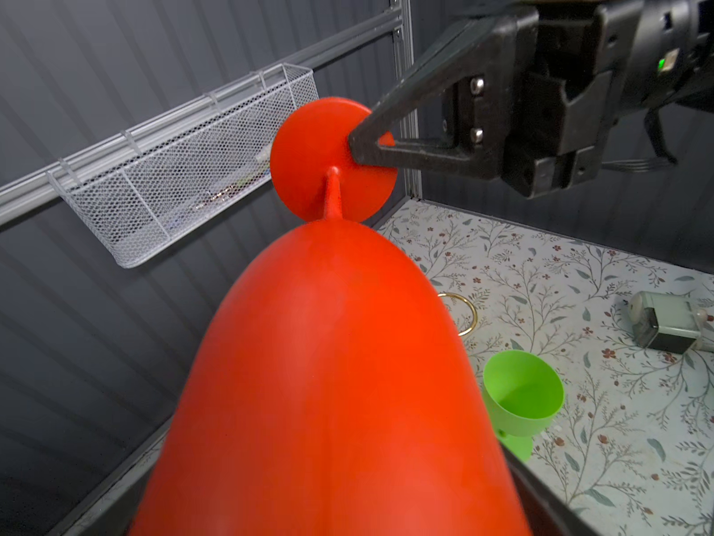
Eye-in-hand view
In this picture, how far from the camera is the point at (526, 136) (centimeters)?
Roughly 15.1 cm from the viewpoint.
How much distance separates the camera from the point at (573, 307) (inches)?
24.2 in from the camera.
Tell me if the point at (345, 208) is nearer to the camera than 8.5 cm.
No.
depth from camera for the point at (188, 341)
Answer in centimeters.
Its depth is about 60.8 cm.
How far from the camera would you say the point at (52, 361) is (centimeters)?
44.0 cm from the camera.
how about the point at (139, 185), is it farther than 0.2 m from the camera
Yes.
